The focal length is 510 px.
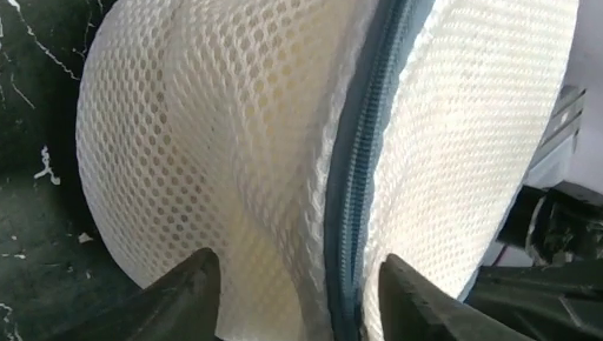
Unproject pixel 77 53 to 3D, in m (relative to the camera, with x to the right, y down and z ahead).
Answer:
(-0.085, -0.044, 0.195)

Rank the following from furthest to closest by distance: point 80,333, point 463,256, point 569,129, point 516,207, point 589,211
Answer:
1. point 569,129
2. point 516,207
3. point 589,211
4. point 463,256
5. point 80,333

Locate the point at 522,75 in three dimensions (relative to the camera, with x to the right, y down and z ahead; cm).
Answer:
(7.8, -3.3, 18.1)

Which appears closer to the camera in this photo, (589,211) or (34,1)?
(34,1)

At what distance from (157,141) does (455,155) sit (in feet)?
0.317

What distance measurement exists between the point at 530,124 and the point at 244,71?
5.02 inches

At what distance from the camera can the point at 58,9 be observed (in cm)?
18.7

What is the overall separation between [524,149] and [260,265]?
127 mm

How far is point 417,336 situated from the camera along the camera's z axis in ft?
0.297

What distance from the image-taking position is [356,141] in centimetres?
11.2

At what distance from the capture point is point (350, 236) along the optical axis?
11.7 centimetres

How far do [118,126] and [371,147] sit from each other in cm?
8.7

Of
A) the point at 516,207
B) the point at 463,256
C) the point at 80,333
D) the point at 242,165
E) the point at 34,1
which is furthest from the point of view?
the point at 516,207

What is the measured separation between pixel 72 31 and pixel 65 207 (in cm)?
6.9

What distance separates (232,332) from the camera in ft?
0.529

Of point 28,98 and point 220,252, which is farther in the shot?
point 28,98

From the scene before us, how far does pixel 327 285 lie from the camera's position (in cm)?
12.3

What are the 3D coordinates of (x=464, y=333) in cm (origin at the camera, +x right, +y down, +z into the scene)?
(2.7, 2.7, 8.2)

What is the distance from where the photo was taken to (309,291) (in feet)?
0.416

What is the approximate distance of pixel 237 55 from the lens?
133 mm

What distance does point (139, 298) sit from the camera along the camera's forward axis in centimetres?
10.0

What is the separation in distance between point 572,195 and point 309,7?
1.265ft

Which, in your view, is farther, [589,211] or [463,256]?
[589,211]
